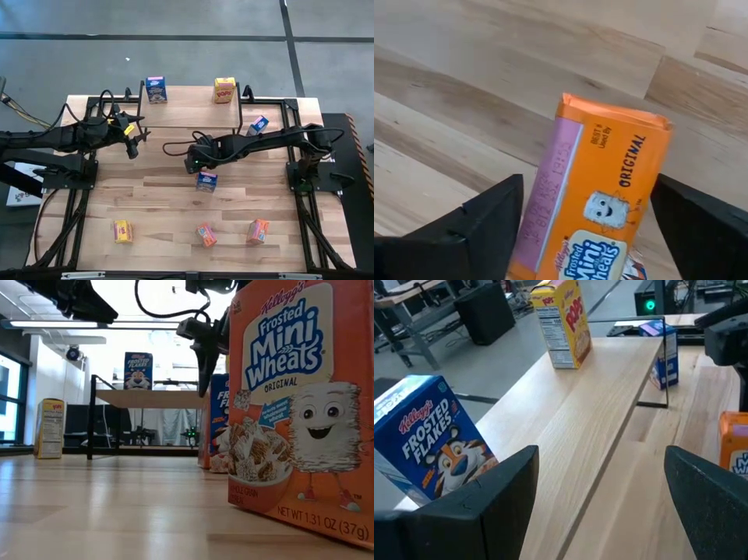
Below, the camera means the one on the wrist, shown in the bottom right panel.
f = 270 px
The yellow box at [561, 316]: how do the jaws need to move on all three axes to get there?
0.037 meters left; 0.052 meters up; 0.284 meters forward
